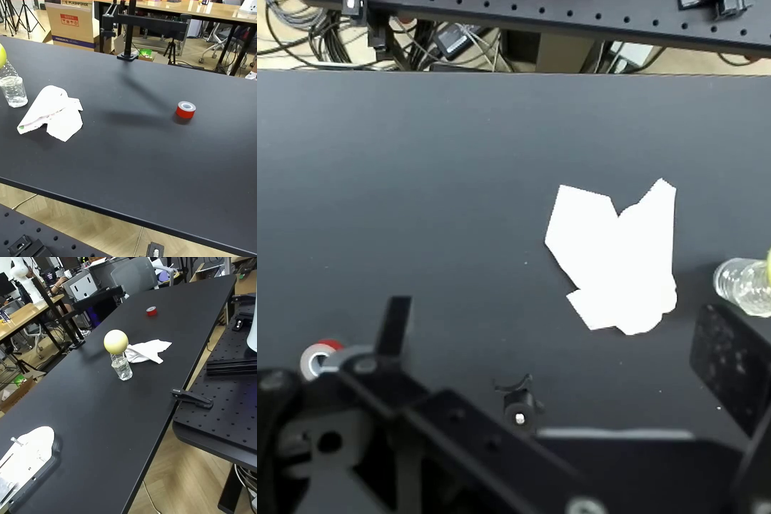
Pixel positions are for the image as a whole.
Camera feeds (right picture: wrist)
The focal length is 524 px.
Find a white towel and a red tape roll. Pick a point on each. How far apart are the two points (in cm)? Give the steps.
White towel: pixel (619, 265), depth ≈ 59.7 cm
Red tape roll: pixel (309, 360), depth ≈ 62.5 cm
Gap in the image plane ≈ 37.9 cm
Depth gap = 62.5 − 59.7 = 2.8 cm
Straight-line distance = √(gap in the image plane² + depth gap²) = √(37.9² + 2.8²) = 38.0 cm
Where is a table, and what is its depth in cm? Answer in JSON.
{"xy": [283, 199], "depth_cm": 63.3}
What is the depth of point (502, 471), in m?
0.078
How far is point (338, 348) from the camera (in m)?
0.629
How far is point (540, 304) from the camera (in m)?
0.612
